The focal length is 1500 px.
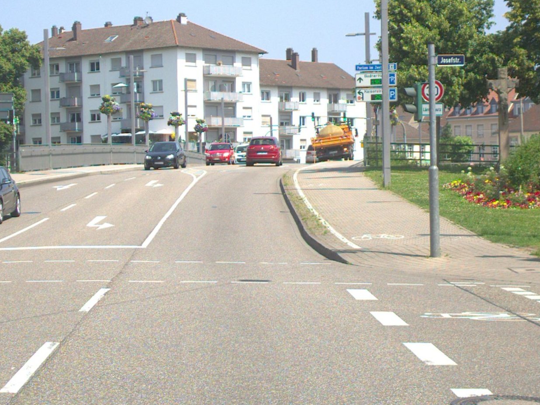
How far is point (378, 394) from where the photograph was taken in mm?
10719

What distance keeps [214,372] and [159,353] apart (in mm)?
1361

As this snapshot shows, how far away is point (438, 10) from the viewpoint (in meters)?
58.2

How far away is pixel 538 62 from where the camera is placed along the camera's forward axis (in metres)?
57.4

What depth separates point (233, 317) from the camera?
16218 millimetres

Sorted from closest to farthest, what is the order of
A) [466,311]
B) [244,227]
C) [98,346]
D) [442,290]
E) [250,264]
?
[98,346] < [466,311] < [442,290] < [250,264] < [244,227]

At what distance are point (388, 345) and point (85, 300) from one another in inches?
210

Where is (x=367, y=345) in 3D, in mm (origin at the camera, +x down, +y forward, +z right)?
(1273, 13457, 872)

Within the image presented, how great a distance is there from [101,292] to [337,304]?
10.7 feet

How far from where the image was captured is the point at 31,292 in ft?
62.7

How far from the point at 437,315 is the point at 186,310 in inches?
111

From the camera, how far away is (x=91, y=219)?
37.3 metres

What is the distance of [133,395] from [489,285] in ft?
36.0

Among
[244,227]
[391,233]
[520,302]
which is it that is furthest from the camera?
[244,227]

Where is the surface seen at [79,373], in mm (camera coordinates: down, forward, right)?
(1322, 11592, -1480)

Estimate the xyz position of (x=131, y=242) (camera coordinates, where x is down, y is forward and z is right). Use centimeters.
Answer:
(79, 2944, -273)

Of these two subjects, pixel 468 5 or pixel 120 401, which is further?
pixel 468 5

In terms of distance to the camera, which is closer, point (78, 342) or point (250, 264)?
point (78, 342)

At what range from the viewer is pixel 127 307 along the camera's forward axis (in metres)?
17.2

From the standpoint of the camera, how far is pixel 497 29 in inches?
2361

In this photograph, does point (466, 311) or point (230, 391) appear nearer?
point (230, 391)

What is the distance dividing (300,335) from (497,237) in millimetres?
14089

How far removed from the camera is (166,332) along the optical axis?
48.2ft
